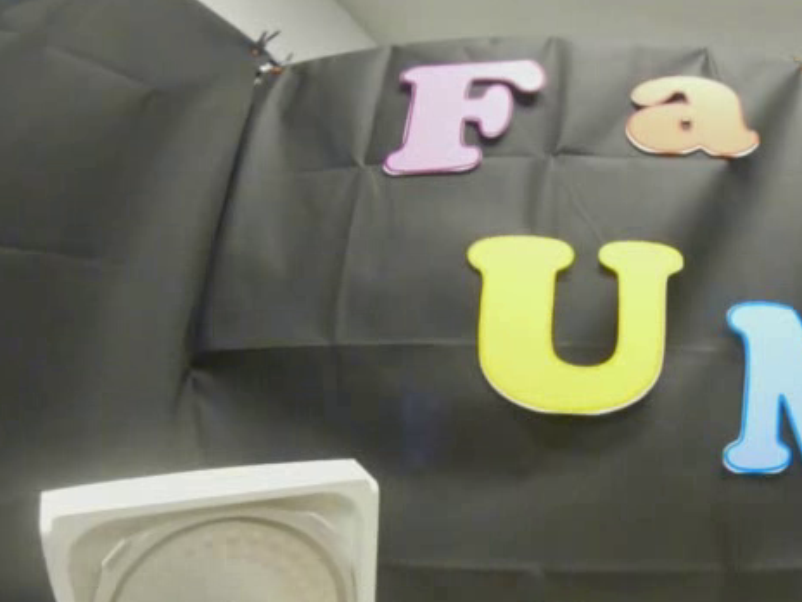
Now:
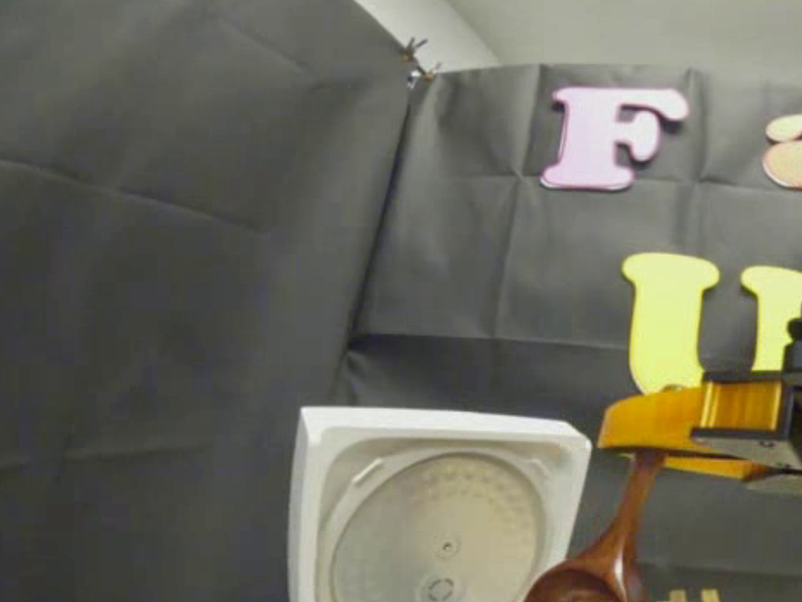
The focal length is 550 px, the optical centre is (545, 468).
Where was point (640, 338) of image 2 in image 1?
[489, 330]
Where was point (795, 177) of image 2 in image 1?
[662, 142]
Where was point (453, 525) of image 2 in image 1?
[230, 591]
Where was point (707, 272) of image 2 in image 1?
[561, 252]
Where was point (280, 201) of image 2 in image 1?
[109, 223]
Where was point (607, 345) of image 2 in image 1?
[454, 341]
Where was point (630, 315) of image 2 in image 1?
[477, 306]
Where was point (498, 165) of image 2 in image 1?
[340, 156]
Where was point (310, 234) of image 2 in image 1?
[141, 253]
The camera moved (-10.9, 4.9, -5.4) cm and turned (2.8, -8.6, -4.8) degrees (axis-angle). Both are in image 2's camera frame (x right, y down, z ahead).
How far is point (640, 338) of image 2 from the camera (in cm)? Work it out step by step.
Match in image 1: (489, 330)
Lens distortion: too large to triangulate
Estimated depth ≈ 94.3 cm
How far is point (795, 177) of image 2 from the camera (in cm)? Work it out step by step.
Match in image 1: (662, 142)
Lens distortion: too large to triangulate
Estimated depth ≈ 90.0 cm
